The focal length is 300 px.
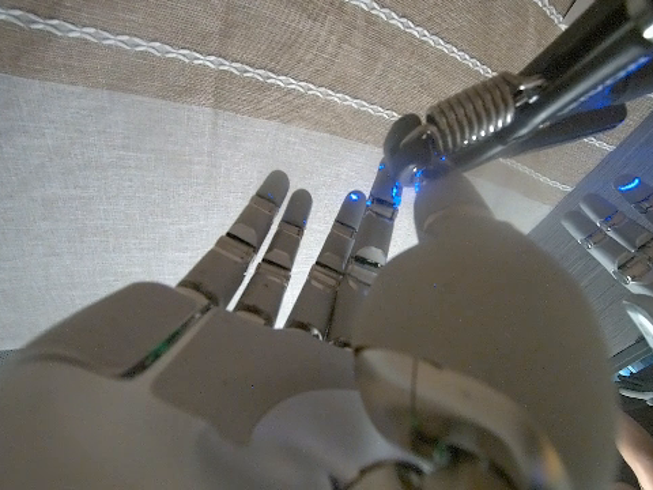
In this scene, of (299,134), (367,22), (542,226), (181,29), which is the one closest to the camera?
(181,29)

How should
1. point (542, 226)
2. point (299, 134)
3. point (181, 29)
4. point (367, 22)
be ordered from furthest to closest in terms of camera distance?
point (542, 226) → point (299, 134) → point (367, 22) → point (181, 29)

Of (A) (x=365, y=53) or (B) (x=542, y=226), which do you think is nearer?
(A) (x=365, y=53)

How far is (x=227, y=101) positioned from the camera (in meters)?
0.39

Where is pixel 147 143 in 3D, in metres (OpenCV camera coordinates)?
(-0.230, -0.120, 0.395)

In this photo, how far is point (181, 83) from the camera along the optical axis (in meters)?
0.36

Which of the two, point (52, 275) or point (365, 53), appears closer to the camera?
point (365, 53)

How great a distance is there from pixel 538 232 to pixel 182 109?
0.88m

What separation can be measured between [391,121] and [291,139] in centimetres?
16.0

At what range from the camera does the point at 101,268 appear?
493 mm

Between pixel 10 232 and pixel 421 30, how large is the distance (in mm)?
608

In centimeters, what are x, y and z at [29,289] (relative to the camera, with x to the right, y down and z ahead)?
(-46.9, 6.5, 47.6)

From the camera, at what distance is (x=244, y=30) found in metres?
0.35

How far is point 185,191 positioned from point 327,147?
0.22 metres

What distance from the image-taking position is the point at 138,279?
1.732 feet

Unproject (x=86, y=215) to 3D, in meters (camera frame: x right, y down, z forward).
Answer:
(-0.340, -0.038, 0.431)

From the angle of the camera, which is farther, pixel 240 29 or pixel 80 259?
pixel 80 259

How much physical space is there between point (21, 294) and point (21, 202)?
0.17 meters

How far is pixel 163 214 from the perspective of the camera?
46.5cm

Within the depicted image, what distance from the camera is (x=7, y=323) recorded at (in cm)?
50.2

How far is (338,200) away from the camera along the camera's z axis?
1.810ft

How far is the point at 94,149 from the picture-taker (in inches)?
14.98

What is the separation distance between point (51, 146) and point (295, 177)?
30.7 centimetres
